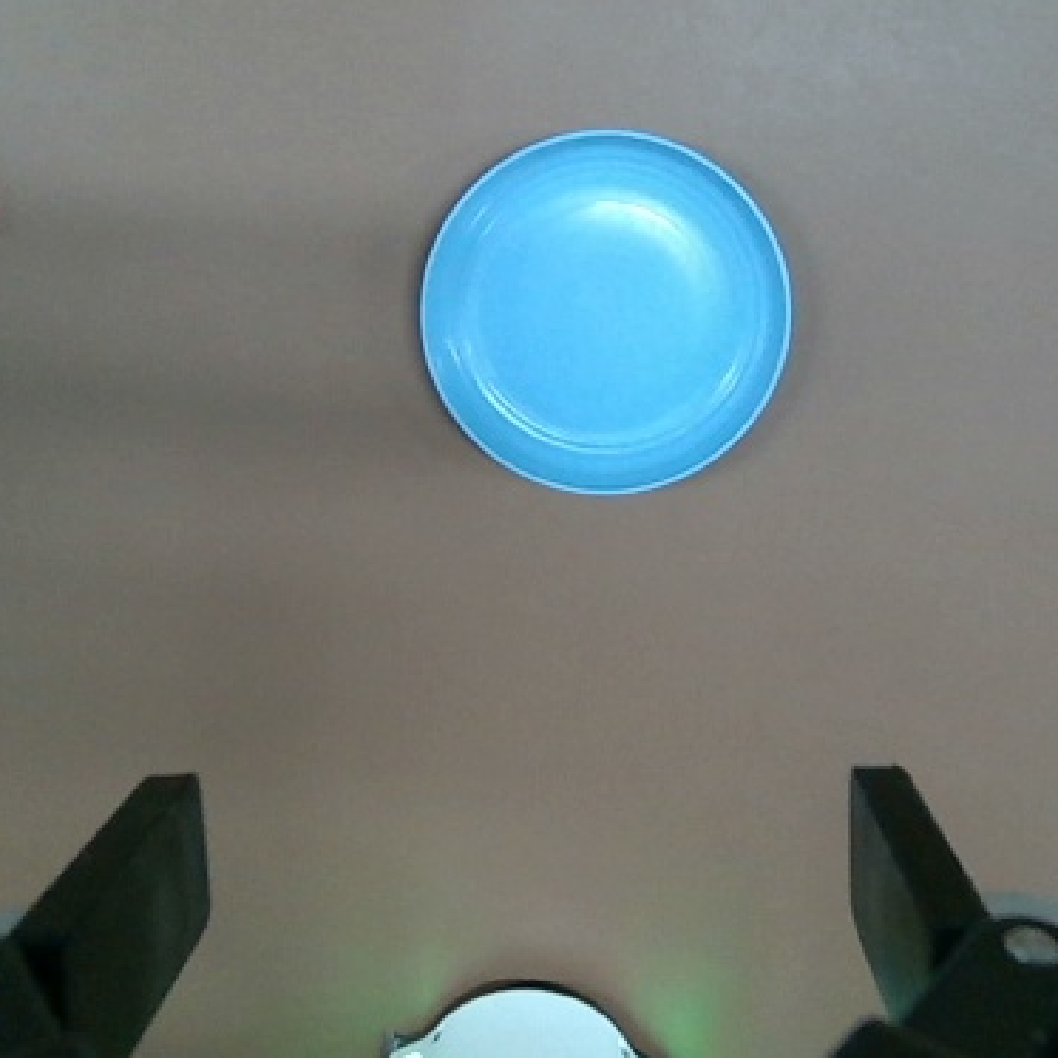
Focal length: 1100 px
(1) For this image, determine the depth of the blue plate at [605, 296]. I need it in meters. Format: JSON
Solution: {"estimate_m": 0.602}
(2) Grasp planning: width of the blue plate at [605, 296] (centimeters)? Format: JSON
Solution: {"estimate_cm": 19.7}
